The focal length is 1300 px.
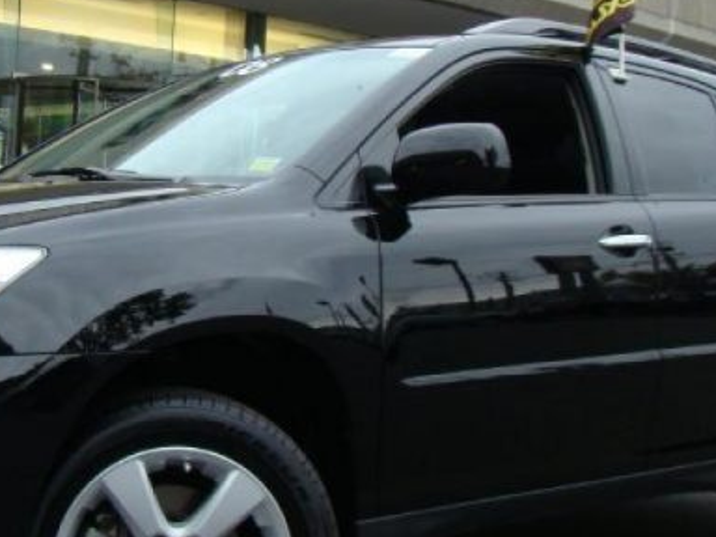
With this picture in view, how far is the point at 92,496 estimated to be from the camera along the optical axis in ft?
9.25

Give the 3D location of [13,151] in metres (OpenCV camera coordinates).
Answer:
(-4.12, -1.40, 15.25)

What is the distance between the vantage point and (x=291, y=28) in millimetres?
18389

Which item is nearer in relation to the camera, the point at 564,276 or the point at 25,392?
the point at 25,392

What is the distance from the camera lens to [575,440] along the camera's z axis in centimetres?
385

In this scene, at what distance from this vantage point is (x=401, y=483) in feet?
11.1

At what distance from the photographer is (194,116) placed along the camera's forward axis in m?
3.95

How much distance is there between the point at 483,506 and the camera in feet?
11.8

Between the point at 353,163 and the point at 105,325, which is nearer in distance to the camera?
the point at 105,325

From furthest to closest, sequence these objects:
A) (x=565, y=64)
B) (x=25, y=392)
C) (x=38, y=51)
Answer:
(x=38, y=51) > (x=565, y=64) > (x=25, y=392)

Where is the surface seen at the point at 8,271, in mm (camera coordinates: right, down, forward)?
(-762, 7, 2784)

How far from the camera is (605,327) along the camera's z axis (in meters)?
3.91

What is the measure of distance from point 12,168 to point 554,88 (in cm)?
179

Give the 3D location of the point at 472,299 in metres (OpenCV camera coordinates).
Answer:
(0.31, 0.08, 3.53)

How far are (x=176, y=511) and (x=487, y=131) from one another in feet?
4.13

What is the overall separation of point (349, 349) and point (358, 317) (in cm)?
8

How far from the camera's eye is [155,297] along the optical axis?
2.93m

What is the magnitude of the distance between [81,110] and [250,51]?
2.85 meters

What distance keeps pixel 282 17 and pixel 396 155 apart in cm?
1499

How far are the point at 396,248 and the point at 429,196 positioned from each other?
0.62 feet

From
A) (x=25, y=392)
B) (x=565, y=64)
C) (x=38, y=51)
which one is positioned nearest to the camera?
(x=25, y=392)

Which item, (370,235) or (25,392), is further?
(370,235)

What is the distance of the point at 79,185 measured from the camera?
3.40 metres
